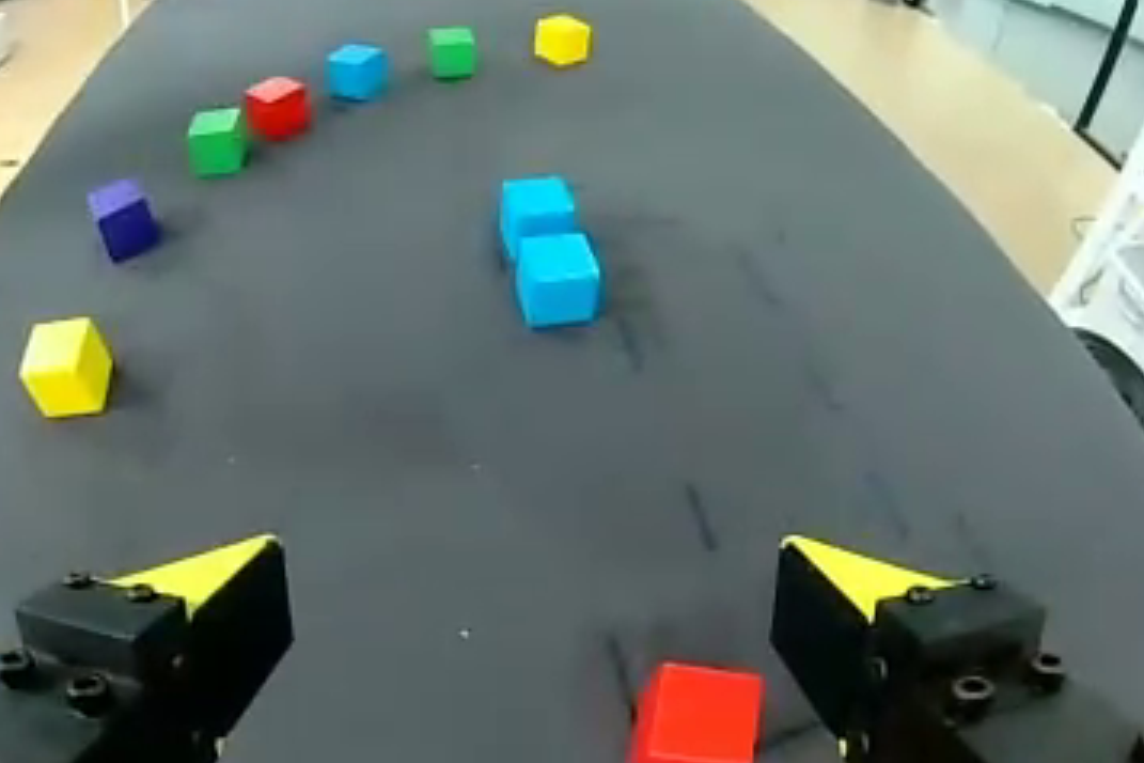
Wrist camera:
### Suppose something hits the purple cube at (126, 219) on the side opposite the red cube at (696, 716). Does the purple cube at (126, 219) move left or right in the image?
right

### If a robot sorting these two by position mixed up its rule and ordered them left-to-right instead of right-to-left, which comes first, the red cube at (696, 716) or the yellow cube at (68, 363)?
the yellow cube

### If someone wrongly assumed the green cube at (219, 139) and the yellow cube at (68, 363) were equally far from the camera, would they underestimate or overestimate how big the green cube at (219, 139) is compared with the yellow cube at (68, 363)?
underestimate

### In the camera view, does sliding the yellow cube at (68, 363) toward the small blue cube at (559, 267) mean moving it right or left?
right

### If the small blue cube at (559, 267) is pushed straight away from the purple cube at (126, 219), which way does the small blue cube at (559, 267) slide in the image, right or left?
right

